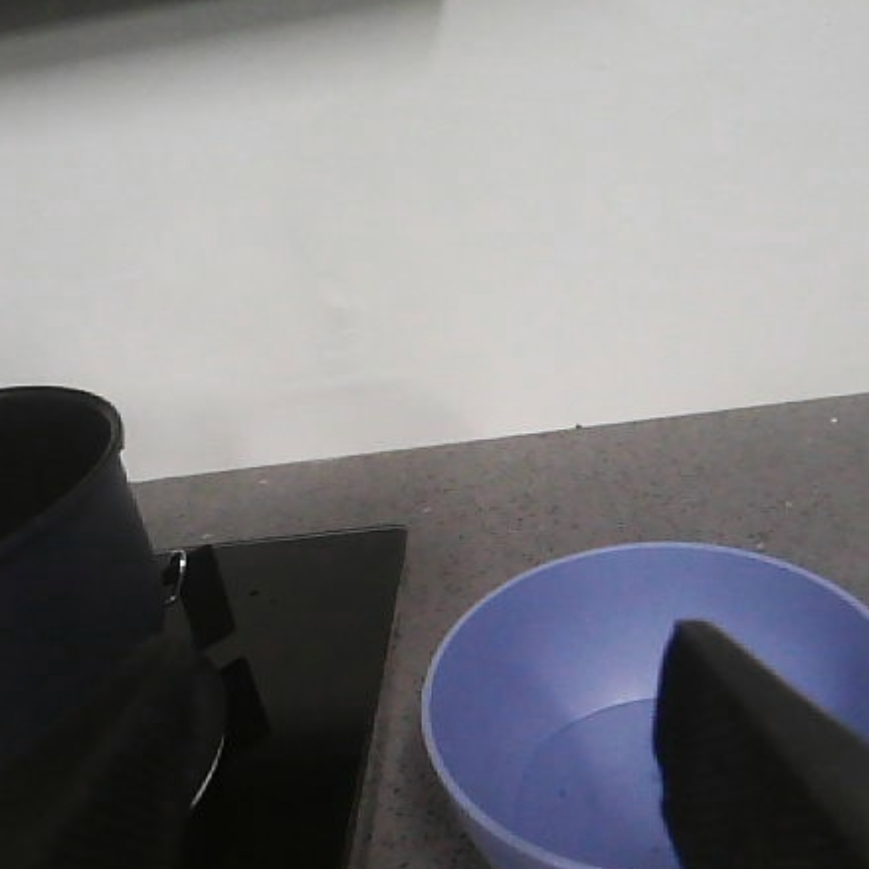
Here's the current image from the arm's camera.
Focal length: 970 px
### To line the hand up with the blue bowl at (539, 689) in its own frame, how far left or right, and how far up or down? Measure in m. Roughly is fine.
right: 0.04; down: 0.15

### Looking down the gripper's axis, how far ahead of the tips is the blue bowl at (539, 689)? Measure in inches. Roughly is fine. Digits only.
8

